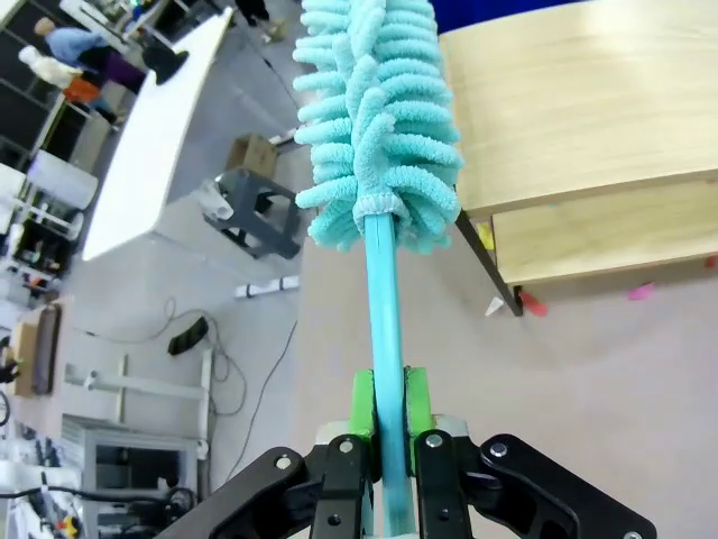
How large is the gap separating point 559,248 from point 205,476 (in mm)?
2106

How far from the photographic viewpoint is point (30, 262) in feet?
12.126

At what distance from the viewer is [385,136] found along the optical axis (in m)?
0.128

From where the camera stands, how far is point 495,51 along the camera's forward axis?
30.7 cm

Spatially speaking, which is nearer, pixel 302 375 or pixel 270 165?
pixel 302 375

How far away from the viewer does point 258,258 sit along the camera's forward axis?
215.5 cm

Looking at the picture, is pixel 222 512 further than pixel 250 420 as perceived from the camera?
No

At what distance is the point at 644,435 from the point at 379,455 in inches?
19.66

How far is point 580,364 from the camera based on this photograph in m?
0.497

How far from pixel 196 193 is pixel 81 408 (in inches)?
82.08

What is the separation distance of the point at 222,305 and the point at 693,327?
215.0cm

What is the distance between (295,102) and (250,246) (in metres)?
1.042

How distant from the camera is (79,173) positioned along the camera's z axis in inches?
155.51

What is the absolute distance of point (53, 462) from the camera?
140.9 centimetres

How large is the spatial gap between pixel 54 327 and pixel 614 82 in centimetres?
189.3

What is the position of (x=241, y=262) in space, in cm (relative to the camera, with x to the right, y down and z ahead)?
(-66.8, -7.7, 221.4)

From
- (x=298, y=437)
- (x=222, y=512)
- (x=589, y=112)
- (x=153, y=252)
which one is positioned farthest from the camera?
(x=153, y=252)

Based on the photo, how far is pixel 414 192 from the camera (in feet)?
0.439

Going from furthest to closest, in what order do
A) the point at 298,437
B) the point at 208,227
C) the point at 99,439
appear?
the point at 208,227 > the point at 99,439 > the point at 298,437

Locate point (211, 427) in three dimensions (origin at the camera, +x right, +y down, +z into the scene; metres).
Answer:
(-0.798, 0.805, 1.970)

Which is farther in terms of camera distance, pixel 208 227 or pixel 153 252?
pixel 153 252

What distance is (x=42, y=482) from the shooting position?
111.1 cm

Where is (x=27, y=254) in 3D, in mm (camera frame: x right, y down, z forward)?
(-3935, -255, 3648)
